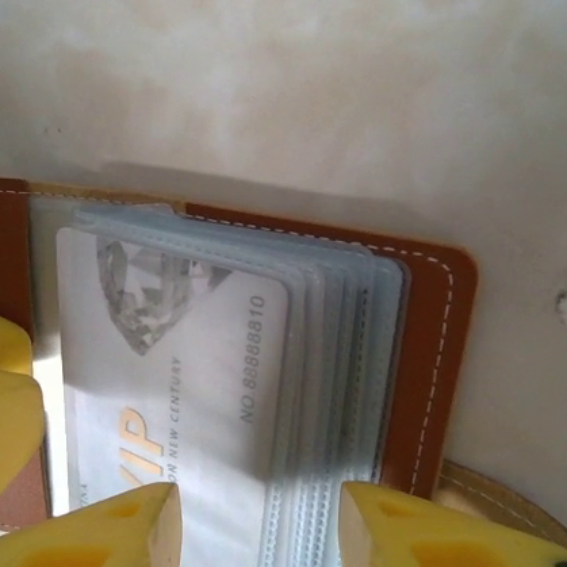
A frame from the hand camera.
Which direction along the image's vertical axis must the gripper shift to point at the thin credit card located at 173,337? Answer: up
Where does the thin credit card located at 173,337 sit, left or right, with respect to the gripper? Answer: left
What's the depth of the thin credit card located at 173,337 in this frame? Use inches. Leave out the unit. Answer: 4
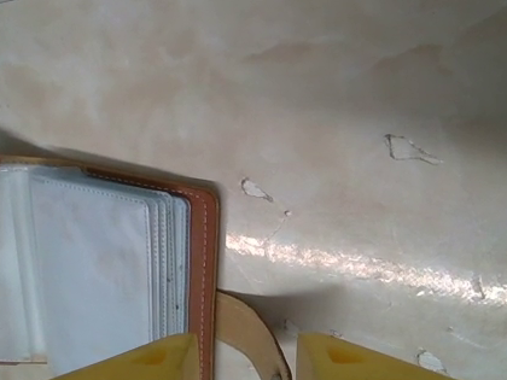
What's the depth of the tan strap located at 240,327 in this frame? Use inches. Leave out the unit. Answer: 7
